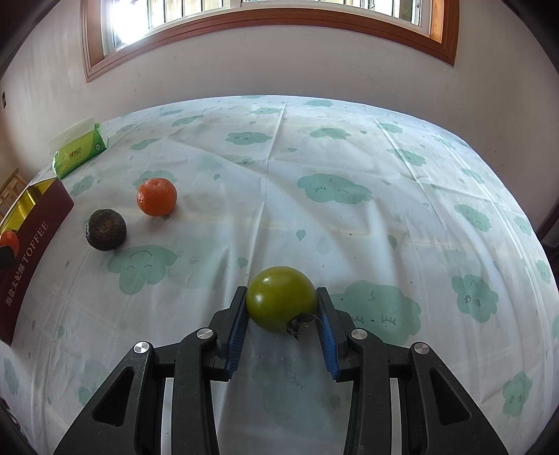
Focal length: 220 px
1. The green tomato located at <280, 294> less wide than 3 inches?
yep
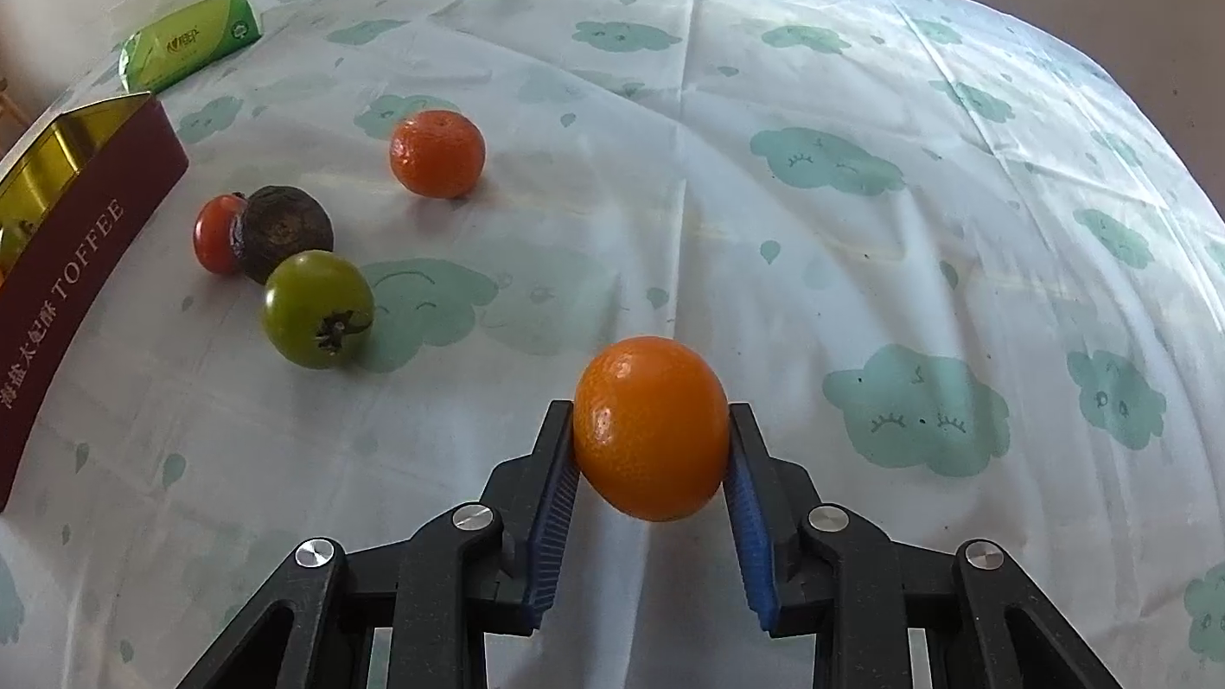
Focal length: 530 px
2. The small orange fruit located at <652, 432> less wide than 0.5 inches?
nope
